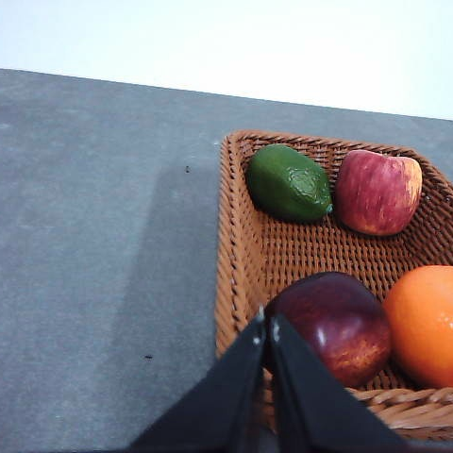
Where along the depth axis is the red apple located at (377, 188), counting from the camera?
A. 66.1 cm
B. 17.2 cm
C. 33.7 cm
C
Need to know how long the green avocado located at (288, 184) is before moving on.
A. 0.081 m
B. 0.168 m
A
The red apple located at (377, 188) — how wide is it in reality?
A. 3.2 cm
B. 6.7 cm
B
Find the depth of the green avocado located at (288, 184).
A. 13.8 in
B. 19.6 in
A
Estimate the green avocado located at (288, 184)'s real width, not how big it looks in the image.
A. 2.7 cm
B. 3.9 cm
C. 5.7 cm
C
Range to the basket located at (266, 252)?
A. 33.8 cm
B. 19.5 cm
A
